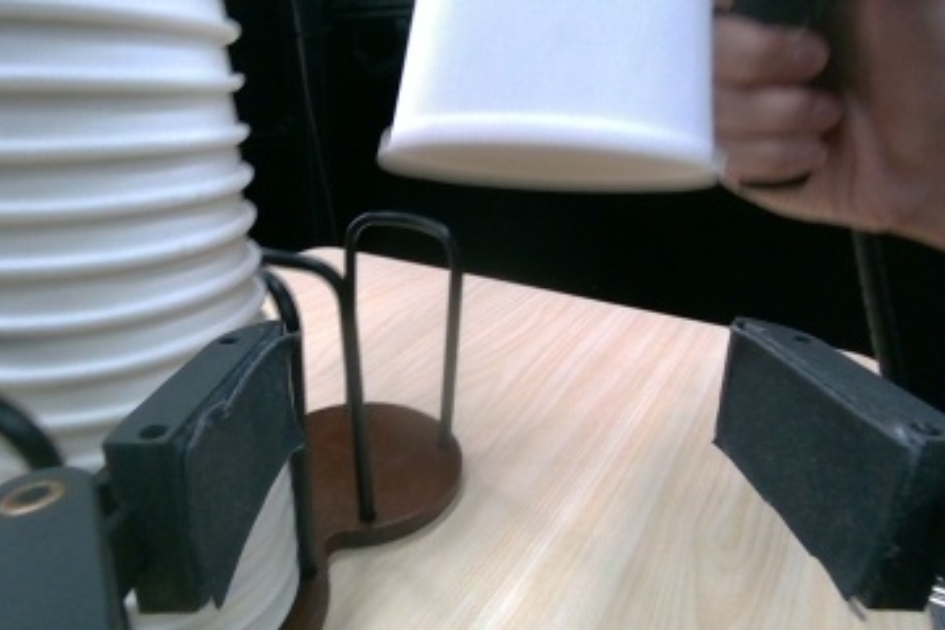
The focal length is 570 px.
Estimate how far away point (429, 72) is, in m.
0.127
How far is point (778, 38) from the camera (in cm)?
18.6
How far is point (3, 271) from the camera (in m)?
0.119
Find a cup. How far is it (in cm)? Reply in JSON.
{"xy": [560, 85], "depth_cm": 11.5}
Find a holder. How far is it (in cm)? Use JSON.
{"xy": [402, 460], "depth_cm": 29.3}
